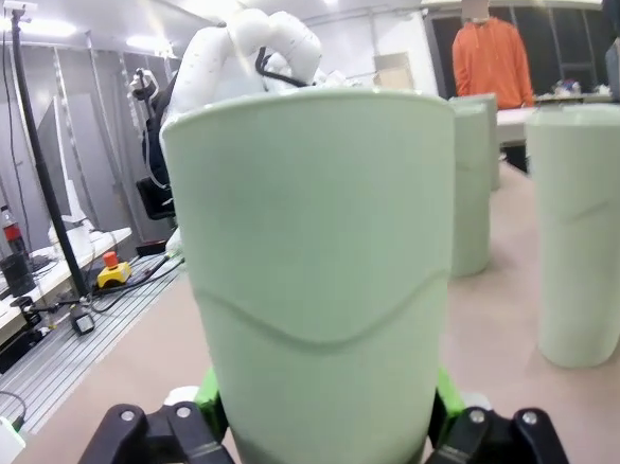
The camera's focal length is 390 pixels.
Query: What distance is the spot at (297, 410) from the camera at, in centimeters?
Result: Approx. 8.2 centimeters.
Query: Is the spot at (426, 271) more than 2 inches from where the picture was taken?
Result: Yep.
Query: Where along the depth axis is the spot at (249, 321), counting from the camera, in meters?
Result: Approx. 0.078 meters.
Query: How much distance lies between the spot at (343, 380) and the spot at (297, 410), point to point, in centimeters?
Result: Approx. 1.4 centimeters.
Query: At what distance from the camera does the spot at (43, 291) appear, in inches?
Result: Approx. 32.3 inches.
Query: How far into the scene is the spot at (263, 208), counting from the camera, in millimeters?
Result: Approx. 68 millimeters.
